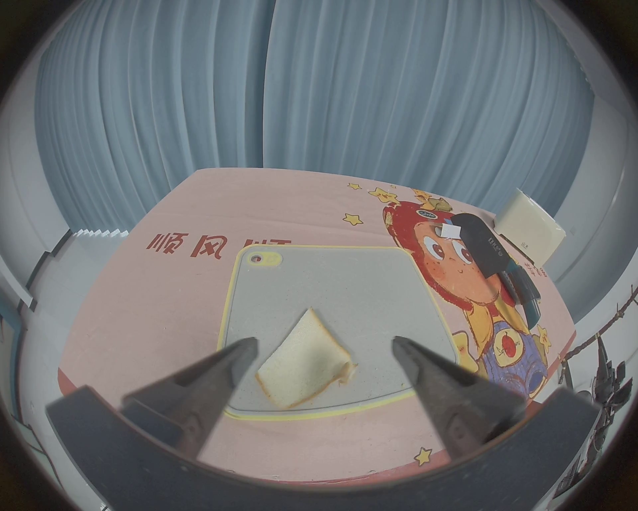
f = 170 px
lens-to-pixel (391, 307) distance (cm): 19.2
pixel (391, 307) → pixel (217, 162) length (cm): 110.2
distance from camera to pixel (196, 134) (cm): 71.9
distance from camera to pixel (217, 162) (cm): 83.3
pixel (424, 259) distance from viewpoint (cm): 26.1
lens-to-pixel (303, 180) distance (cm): 41.0
